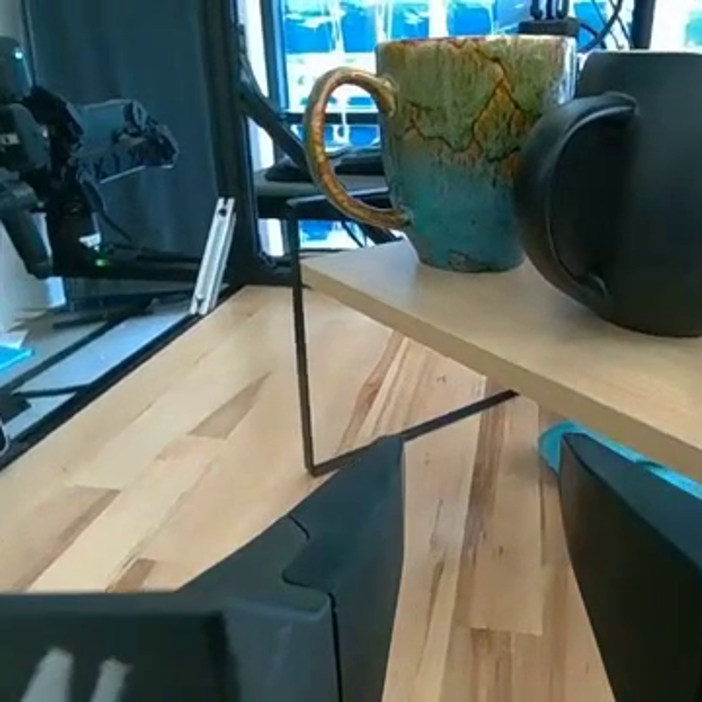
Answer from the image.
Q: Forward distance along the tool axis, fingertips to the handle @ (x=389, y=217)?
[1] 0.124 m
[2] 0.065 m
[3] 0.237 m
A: 3
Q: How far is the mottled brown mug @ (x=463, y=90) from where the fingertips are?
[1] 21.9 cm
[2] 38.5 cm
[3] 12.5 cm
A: 1
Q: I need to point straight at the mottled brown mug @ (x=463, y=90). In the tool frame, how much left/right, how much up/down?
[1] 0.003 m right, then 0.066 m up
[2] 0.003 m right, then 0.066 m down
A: 1
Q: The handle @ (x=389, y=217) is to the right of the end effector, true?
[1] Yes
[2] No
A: 2
